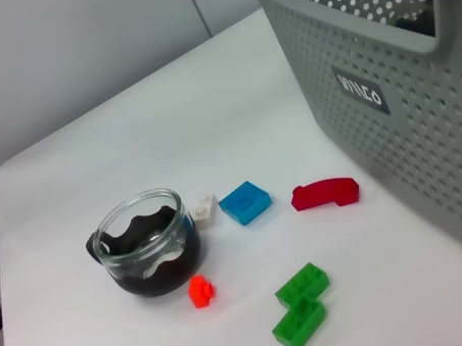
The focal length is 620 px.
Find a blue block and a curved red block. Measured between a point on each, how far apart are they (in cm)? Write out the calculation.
Blue block: at (245, 202), depth ≈ 49.8 cm
Curved red block: at (325, 194), depth ≈ 46.4 cm
Gap in the image plane ≈ 5.8 cm
Depth gap = 49.8 − 46.4 = 3.4 cm
Straight-line distance = √(gap in the image plane² + depth gap²) = √(5.8² + 3.4²) = 6.7 cm
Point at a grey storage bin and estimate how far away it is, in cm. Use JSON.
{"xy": [432, 60], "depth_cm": 28.4}
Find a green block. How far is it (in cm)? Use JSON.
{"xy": [302, 316], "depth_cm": 38.2}
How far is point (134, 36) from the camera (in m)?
0.87
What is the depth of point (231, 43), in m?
0.83
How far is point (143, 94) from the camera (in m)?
0.81
